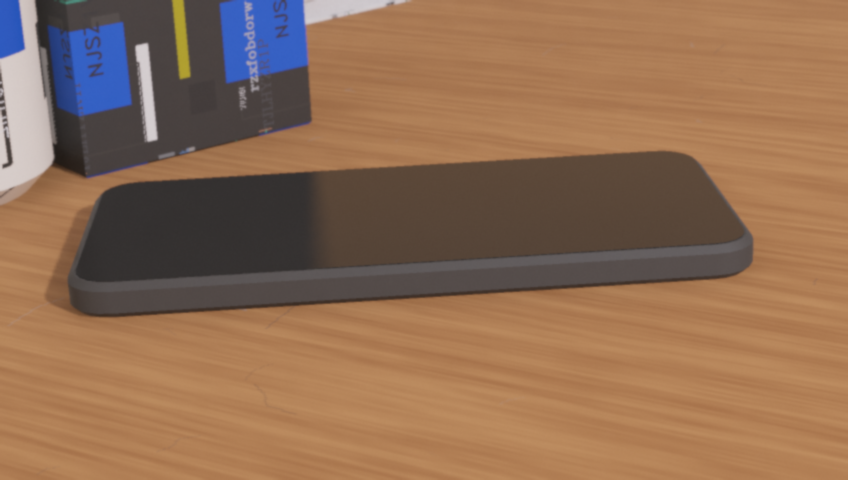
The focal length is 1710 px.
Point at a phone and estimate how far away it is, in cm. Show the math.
Location: (404, 234)
Edges: (76, 252), (734, 211)
Size in pixels = sqrt((734 - 76)**2 + (252 - 211)**2) = 659 px
Physical size ~ 14.9 cm
Depth = focal length * physical size / size in pixels = 1710 * 14.9 / 659 = 38.7 cm
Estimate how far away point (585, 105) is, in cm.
50.8
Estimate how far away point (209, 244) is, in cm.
38.4
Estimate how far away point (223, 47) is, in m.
0.476
